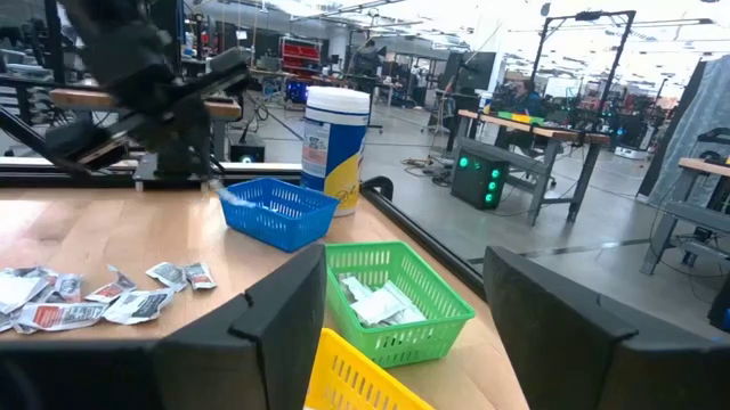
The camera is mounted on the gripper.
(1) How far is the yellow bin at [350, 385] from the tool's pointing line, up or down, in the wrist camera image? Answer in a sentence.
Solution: Looking through the wrist camera, the vertical separation between the gripper's forward line and the yellow bin at [350, 385] is 16.0 centimeters down.
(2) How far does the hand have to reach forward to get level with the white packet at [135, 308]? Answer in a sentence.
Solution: Along the tool axis, the white packet at [135, 308] sits beyond the tool tip by 21.0 centimeters.
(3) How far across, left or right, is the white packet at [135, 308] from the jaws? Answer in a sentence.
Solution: Seen from the wrist camera, the white packet at [135, 308] is offset from the fingertips by 24.0 centimeters left.
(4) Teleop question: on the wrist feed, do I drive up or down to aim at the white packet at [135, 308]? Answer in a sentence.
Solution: The gripper, to aim squarely at the white packet at [135, 308], must move in the image down.
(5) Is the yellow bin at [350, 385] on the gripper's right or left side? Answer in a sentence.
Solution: The yellow bin at [350, 385] lies to the gripper's left.
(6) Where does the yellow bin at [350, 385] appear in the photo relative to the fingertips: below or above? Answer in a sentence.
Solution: In the photo, the yellow bin at [350, 385] is below the fingertips.
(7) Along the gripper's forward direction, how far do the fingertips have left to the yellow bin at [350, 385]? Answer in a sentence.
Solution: The approach depth from the fingertips to the yellow bin at [350, 385] is about 10.9 centimeters.
